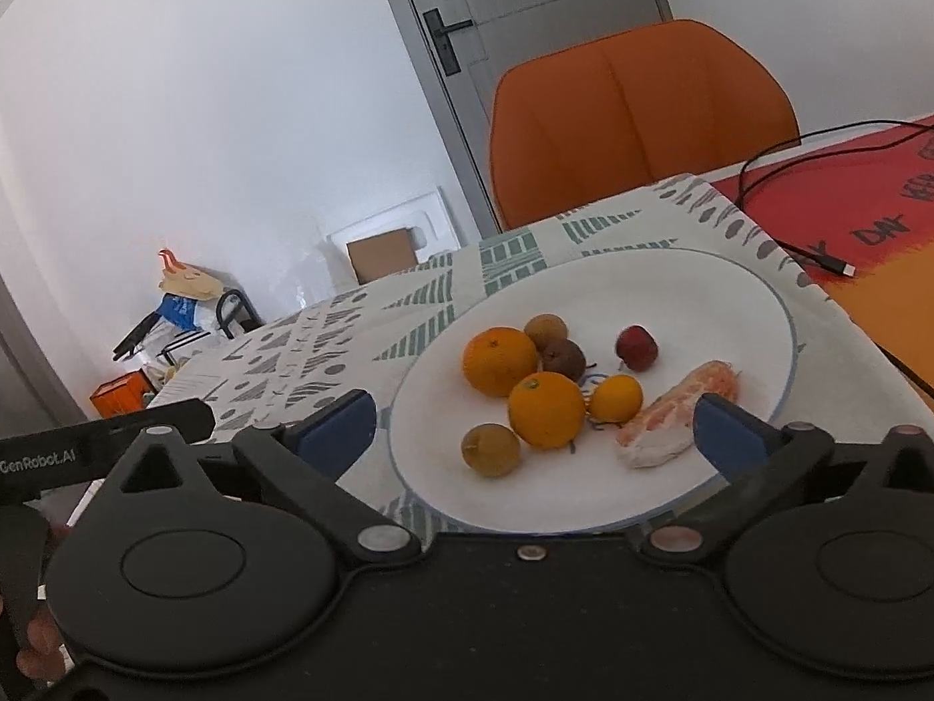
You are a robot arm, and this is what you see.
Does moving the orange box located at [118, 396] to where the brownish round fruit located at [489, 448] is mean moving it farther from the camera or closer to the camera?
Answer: Closer.
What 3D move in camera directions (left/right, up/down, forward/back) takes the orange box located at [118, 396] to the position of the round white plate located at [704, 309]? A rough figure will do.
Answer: 2110 mm right, 566 mm up, 1485 mm back.
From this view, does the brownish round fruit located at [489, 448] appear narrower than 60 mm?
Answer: Yes.
